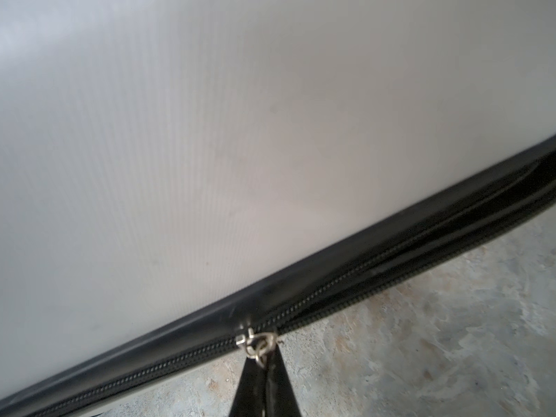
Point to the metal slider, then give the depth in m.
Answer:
<256, 341>, 0.078 meters
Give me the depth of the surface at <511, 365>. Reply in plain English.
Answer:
Approximately 0.157 meters.
